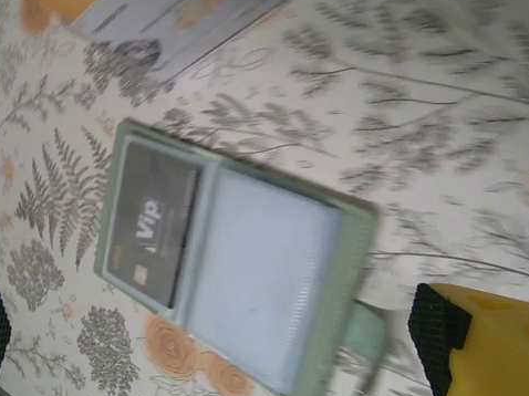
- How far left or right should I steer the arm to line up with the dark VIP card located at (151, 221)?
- left: 0.030 meters
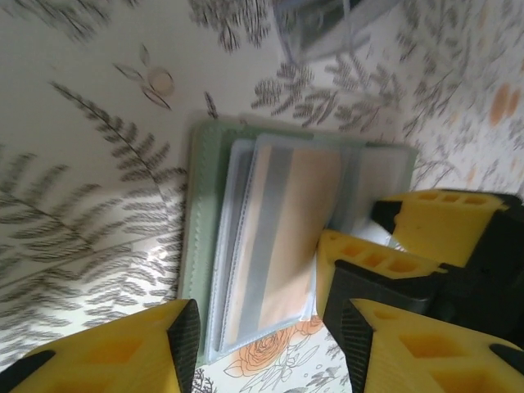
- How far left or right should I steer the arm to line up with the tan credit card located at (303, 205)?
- right: 0.015 meters
